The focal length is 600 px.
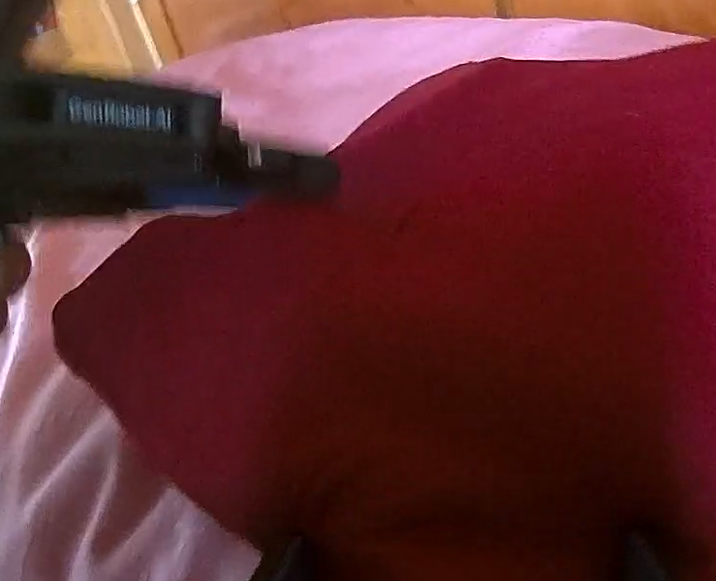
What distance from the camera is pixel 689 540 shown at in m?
0.10

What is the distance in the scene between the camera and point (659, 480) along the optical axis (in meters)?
0.11

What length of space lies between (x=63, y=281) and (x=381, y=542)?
0.29 m

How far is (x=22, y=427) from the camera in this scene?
247mm

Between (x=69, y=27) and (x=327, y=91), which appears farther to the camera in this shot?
(x=69, y=27)

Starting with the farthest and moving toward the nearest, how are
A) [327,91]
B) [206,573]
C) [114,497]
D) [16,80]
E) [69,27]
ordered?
1. [69,27]
2. [327,91]
3. [114,497]
4. [206,573]
5. [16,80]

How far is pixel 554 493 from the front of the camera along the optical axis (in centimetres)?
11.9

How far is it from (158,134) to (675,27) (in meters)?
0.52

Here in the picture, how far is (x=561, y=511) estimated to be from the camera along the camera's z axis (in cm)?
11.7

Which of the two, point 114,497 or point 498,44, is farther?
point 498,44

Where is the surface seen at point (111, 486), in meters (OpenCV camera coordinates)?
(-0.095, 0.069, 0.203)

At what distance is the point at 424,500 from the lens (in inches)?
4.96

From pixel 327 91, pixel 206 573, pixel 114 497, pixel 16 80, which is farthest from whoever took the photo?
pixel 327 91

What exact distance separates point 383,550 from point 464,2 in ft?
2.14

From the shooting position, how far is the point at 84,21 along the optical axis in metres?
1.98

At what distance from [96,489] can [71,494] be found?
1.4 centimetres

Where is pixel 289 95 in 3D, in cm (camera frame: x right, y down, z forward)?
(-6.2, -16.6, 48.6)

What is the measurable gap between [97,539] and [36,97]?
0.15 metres

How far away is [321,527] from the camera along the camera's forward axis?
132 millimetres

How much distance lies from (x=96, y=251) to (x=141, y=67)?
2.18 metres

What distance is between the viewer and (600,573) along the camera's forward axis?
0.11 metres

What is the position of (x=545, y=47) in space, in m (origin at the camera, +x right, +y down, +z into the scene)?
(0.140, -0.200, 0.433)

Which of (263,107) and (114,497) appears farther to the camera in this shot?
(263,107)
